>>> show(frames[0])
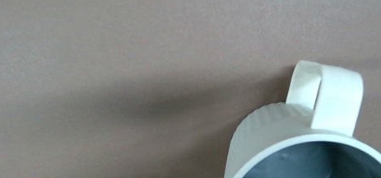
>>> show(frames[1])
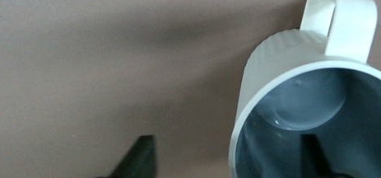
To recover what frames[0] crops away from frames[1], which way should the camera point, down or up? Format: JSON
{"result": "down"}
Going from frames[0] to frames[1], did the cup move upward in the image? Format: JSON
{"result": "yes"}
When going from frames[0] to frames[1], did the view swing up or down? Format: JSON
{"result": "down"}
